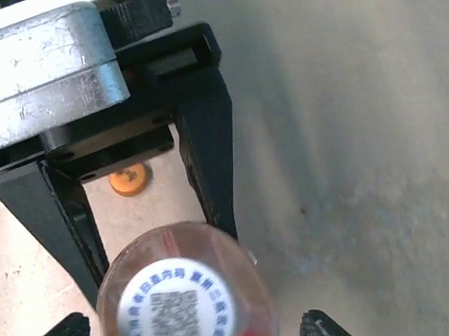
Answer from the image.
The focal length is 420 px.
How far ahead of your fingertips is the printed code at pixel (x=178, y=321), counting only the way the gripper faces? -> about 0.5 cm
